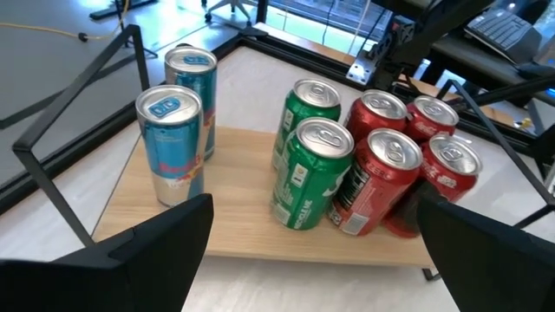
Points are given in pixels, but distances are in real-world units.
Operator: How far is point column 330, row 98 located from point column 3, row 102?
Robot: I'd say 2.093 metres.
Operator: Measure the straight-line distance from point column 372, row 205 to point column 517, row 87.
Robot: About 0.489 metres.
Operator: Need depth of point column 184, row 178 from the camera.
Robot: Around 0.267 metres.
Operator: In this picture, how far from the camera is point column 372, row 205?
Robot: Estimated at 0.281 metres.
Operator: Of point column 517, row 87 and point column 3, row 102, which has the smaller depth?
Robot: Looks like point column 517, row 87.
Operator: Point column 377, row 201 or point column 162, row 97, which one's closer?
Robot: It looks like point column 162, row 97 is nearer.
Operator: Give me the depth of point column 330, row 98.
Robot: The depth is 0.306 metres.
